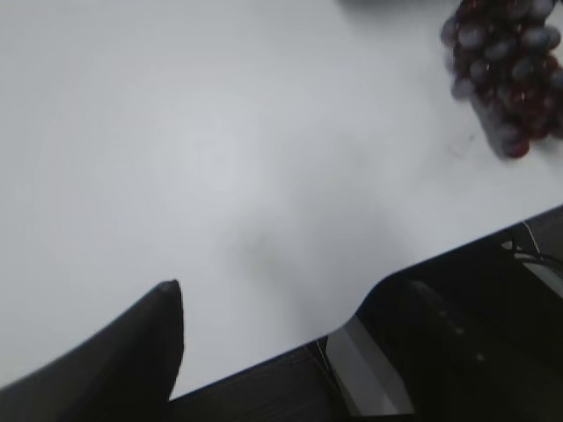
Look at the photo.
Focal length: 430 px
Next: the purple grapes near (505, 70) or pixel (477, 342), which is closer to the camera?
pixel (477, 342)

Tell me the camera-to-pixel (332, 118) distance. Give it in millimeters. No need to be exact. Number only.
301

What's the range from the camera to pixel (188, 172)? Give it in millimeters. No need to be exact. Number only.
299

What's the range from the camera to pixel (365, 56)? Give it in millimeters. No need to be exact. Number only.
303

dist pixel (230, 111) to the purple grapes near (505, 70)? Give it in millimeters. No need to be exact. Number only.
175

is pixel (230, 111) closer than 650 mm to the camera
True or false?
True.

